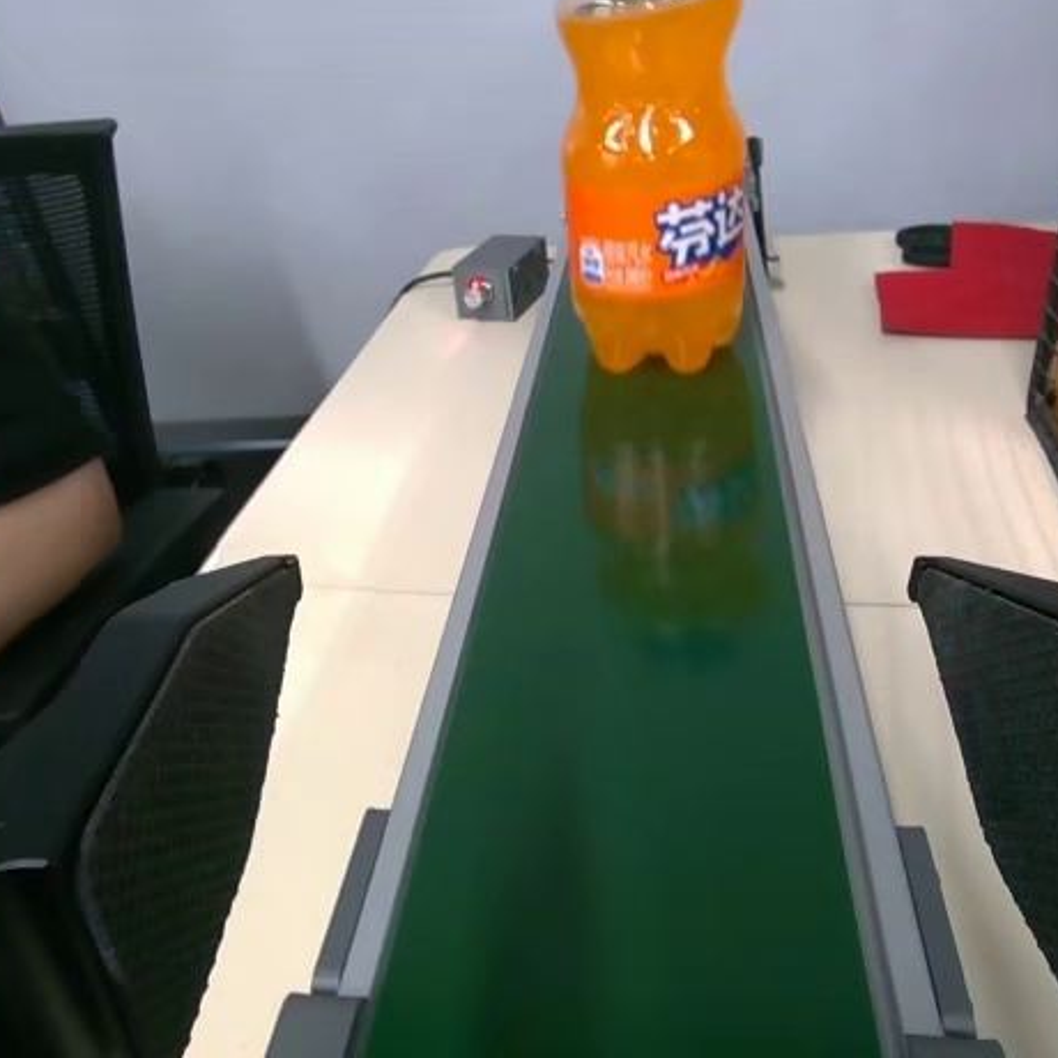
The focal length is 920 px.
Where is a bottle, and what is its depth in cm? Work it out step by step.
Pixel: (647, 21)
Edge pixels: (565, 164), (744, 161)
Span in pixels = √((744 − 565)² + (164 − 161)²) = 179 px
Real span ≈ 5.9 cm
Depth = focal length × real span ÷ span in pixels = 920 × 5.9 ÷ 179 = 30.3 cm
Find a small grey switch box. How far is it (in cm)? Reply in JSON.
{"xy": [504, 274], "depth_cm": 55.6}
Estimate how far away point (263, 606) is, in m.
0.089
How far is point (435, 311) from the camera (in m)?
0.607
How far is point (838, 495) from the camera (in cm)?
36.8
